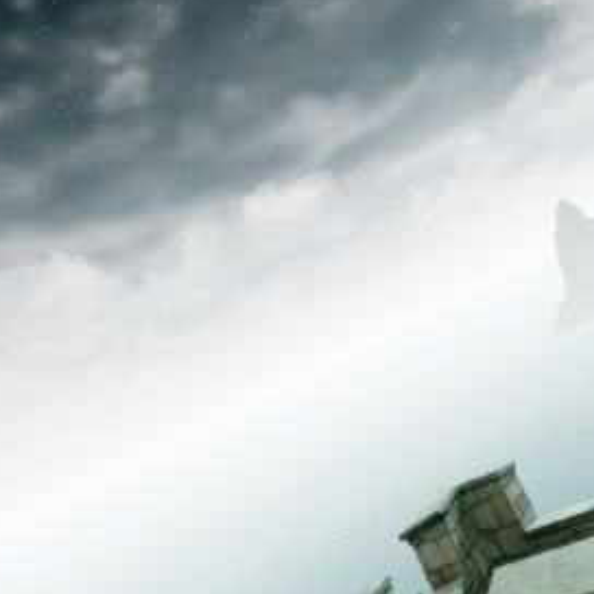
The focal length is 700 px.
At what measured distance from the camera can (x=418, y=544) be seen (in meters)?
9.06

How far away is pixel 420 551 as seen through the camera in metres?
9.05

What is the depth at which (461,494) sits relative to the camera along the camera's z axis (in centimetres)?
930

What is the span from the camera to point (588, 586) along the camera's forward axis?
5.19 meters

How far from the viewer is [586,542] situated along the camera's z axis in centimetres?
563

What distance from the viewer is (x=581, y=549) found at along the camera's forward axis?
18.4 ft

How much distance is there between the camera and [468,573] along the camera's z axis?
8.72 metres
